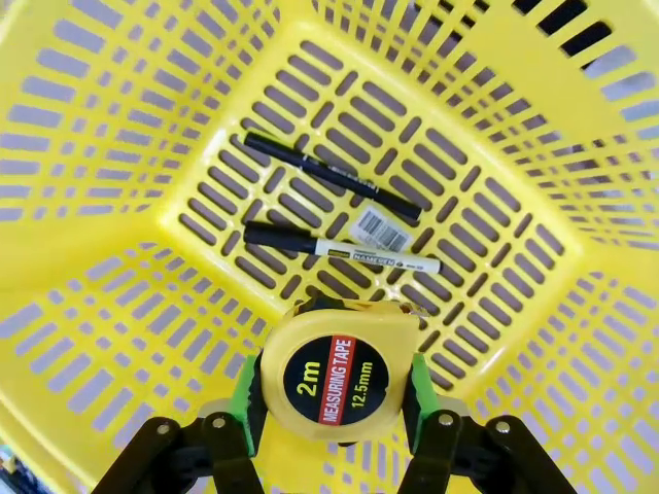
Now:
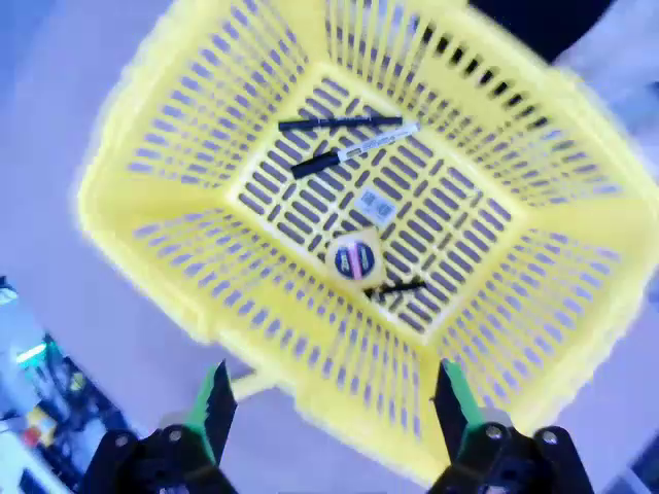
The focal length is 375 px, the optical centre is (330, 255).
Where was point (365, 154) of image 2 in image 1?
[365, 157]
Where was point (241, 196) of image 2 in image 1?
[182, 217]
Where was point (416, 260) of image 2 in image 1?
[436, 311]
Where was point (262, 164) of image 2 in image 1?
[210, 170]
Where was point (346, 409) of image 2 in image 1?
out of view
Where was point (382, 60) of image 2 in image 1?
[404, 11]
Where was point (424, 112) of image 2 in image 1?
[463, 97]
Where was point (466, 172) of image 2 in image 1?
[511, 186]
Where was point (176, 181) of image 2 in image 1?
[70, 217]
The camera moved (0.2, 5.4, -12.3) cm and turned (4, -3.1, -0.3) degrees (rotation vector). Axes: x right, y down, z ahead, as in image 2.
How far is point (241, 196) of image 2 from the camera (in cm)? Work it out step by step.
Same point in image 1: (182, 217)
Lens distortion: too large to triangulate
Depth ≈ 39.3 cm
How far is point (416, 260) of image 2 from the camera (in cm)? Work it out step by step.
Same point in image 1: (436, 311)
Lens distortion: small
With the camera's turn undone = (436, 311) rotated by (-4, 3.1, 0.3) degrees = (459, 340)
Parallax in y = 340 - 260 = 80 px
Pixels from centre = 340 - 255 = 85 px
Depth = (focal length × move down - pixels from centre × move ahead) / parallax = (375 × 5.4 - 85 × (-12.3)) / 80 = (2025 - (-1045.5)) / 80 = 3070.5 / 80 = 38.4 cm
